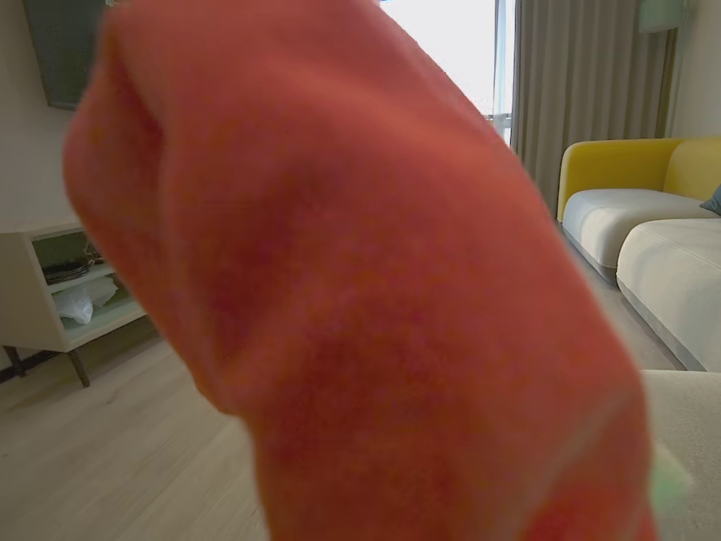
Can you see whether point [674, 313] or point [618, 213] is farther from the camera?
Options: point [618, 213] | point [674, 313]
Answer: point [618, 213]
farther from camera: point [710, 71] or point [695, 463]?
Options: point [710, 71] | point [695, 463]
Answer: point [710, 71]
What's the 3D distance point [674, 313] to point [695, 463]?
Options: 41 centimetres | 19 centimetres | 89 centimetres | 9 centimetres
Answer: 89 centimetres
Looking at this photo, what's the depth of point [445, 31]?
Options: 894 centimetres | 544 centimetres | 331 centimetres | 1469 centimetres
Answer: 331 centimetres
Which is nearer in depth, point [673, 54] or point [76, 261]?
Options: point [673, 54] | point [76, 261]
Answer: point [76, 261]
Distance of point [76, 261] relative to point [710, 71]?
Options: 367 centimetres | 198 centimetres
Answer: 367 centimetres
